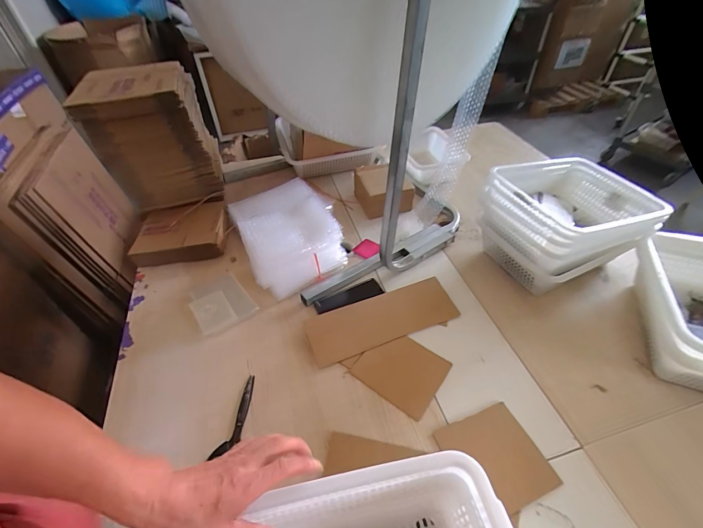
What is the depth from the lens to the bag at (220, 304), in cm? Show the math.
Edge pixels: (194, 317), (246, 291)
Real size across the view ~ 13.7 cm
Apparent size = sqrt((246 - 194)**2 + (317 - 291)**2) = 58 px
Focal length ~ 340 px
Depth = focal length * real size / apparent size = 340 * 13.7 / 58 = 80.3 cm
